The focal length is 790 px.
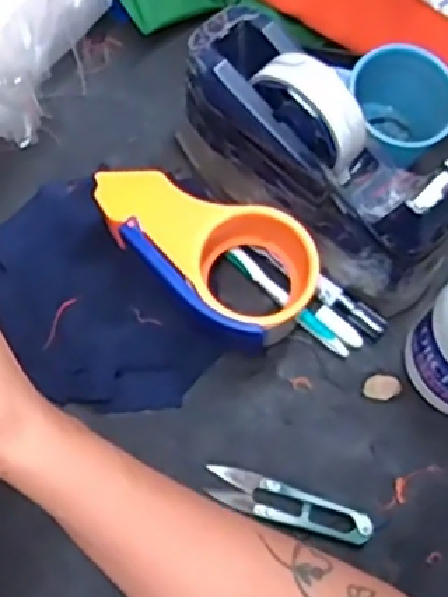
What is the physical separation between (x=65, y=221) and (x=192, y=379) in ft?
0.469

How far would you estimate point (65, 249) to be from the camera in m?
0.545

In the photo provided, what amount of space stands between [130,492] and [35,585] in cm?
15.5

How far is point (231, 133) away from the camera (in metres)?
0.511

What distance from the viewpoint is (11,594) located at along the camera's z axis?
463mm

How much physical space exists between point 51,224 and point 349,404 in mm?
238

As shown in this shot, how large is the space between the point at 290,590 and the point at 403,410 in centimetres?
20.6

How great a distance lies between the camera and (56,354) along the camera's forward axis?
1.697ft

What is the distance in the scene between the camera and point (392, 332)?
545 millimetres

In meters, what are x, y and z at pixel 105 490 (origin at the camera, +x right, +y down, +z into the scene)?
(-0.052, 0.083, 0.353)

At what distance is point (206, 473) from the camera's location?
0.505 meters

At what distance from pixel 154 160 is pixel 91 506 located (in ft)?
1.008

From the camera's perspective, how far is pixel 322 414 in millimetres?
524

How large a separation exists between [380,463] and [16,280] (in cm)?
26.7

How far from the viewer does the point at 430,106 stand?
0.570 m

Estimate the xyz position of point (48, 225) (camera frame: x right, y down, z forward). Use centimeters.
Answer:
(-12.3, -5.2, 55.1)

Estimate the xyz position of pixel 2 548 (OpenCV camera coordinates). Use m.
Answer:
(-0.129, 0.144, 0.468)

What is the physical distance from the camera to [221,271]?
0.558 meters
